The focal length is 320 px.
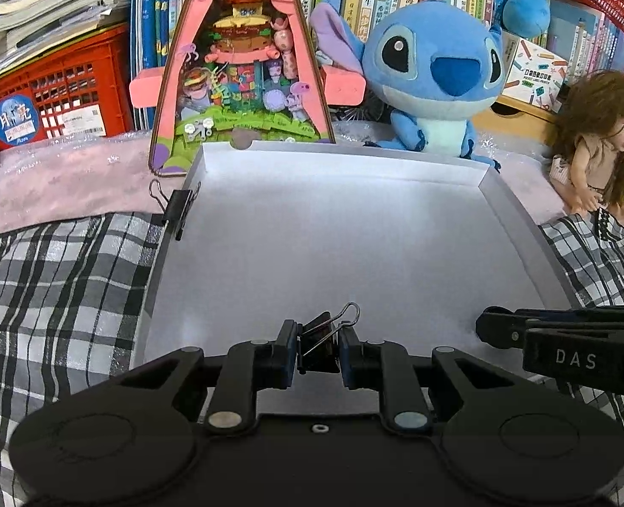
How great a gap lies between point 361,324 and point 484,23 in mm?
454

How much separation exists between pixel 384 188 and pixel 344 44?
151mm

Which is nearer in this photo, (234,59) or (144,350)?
(144,350)

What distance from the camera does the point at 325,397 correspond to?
163 mm

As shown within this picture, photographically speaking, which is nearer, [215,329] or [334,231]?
[215,329]

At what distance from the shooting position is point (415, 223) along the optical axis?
26.1 centimetres

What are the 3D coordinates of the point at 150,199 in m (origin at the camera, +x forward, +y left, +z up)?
(0.255, 0.145, 0.048)

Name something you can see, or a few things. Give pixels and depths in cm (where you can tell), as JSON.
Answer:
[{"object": "blue Stitch plush", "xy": [431, 69], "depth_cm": 22.3}, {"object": "black binder clip", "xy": [321, 338]}, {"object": "shallow white box lid", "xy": [525, 221], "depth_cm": 25.1}, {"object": "pink triangular toy house", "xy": [241, 69], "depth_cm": 23.2}, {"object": "red crate", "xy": [54, 95]}, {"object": "black-and-white checked cloth", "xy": [63, 273], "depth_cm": 18.6}]

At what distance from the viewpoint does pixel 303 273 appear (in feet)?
0.707

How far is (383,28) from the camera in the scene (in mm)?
230

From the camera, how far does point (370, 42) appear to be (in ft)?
0.813

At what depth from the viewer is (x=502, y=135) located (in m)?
0.379

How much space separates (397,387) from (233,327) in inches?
5.17

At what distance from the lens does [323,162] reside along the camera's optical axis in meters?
0.279

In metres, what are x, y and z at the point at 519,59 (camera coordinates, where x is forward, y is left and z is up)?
(0.307, -0.286, 0.271)

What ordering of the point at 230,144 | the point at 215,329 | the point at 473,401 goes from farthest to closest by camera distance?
the point at 230,144, the point at 215,329, the point at 473,401

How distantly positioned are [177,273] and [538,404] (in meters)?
0.200

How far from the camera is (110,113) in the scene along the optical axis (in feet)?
0.956
